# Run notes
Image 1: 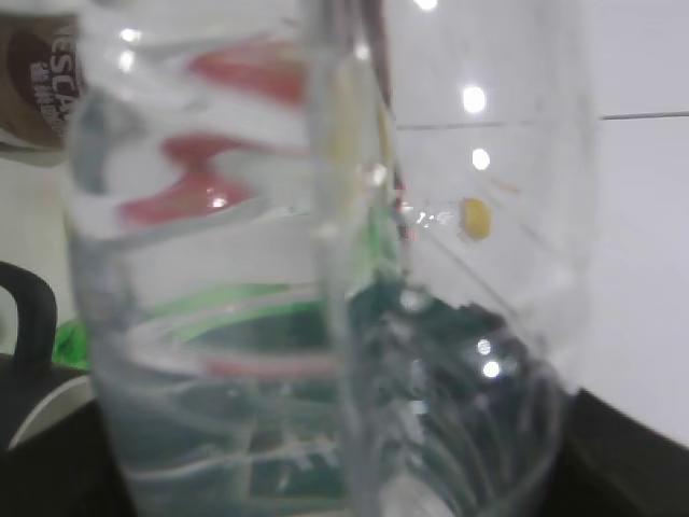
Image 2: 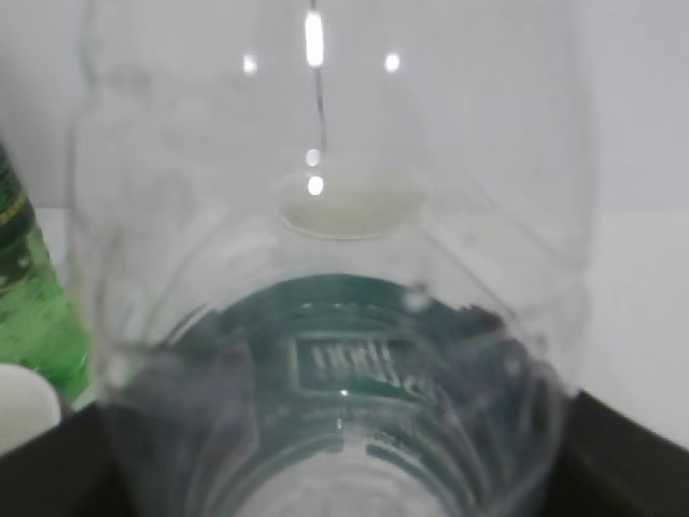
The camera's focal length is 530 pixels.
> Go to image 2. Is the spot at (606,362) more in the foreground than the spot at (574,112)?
Yes
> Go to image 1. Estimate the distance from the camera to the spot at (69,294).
The depth is 25.8cm.
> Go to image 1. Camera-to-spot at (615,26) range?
Its depth is about 45.0cm.
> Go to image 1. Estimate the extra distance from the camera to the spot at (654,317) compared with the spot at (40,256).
My estimate is 16.6cm.
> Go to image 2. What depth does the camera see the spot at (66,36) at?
Close to 34.6cm.
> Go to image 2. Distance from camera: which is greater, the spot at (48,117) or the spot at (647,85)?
The spot at (48,117) is farther.
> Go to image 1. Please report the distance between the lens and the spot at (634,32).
The camera is 44.7cm from the spot at (634,32).
